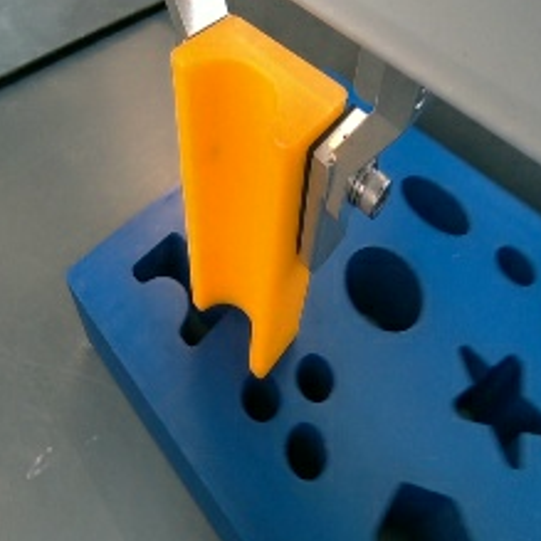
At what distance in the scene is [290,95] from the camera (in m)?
0.114

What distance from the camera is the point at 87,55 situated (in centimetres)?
37.4

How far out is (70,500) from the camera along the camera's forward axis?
19.0cm

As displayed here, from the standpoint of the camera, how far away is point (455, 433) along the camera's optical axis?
6.97 inches

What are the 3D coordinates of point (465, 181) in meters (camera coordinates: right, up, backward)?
(0.128, 0.044, -0.260)

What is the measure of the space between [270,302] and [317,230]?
32mm

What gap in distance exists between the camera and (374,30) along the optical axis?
0.077 m

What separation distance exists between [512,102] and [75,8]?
0.423 m

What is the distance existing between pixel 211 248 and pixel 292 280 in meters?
0.038

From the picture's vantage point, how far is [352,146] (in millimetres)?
109

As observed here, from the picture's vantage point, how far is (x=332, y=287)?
20.8 centimetres

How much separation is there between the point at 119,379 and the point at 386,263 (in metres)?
0.158

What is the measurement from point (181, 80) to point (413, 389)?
0.474ft

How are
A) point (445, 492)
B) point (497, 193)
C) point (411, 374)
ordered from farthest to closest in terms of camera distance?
point (497, 193) > point (411, 374) > point (445, 492)

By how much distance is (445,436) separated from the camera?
0.578 feet

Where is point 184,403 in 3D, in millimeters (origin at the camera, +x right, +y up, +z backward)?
(-38, -44, -169)

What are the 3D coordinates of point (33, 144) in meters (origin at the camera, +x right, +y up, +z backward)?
(-0.198, 0.079, -0.307)

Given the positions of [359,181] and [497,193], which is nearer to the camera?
[359,181]

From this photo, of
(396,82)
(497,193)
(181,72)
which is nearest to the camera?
(396,82)

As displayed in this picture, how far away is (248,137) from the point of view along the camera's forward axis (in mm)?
131

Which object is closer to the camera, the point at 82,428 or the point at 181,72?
the point at 181,72

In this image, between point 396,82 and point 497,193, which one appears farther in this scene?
point 497,193

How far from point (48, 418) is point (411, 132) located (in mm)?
273
